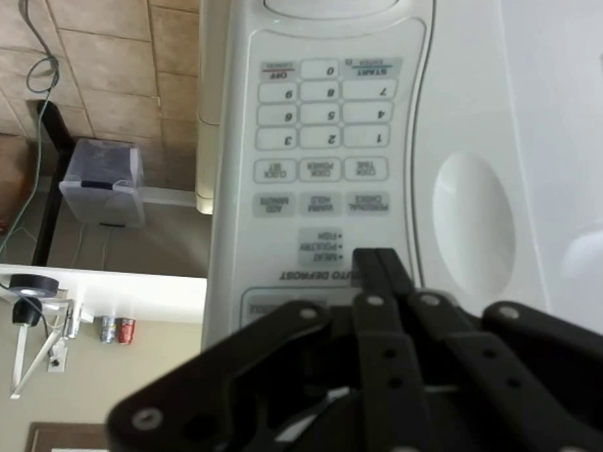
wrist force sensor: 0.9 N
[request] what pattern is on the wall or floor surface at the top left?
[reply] It has a grid of tan tiles with visible grout lines.
[request] Not the pixel distance, the real one: how far is the surface at [154, 217] from the surface at [127, 321]?
[reply] 56 centimeters
[request] From this vantage point, how far off is the surface at [101, 228]?
[reply] 240 centimeters
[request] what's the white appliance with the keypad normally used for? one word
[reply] Heating
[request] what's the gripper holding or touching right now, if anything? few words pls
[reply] Nothing held, possibly touching the panel
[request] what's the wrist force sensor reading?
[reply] The wrist force sensor reads 0.9 N.
[request] Which object, the control panel at [321, 187] or the surface at [193, 338], has more distance to the camera?
[reply] The surface at [193, 338]
[request] What is the true 3D distance from the control panel at [321, 187] to the auto defrost label at [312, 276]?
[reply] 4 centimeters
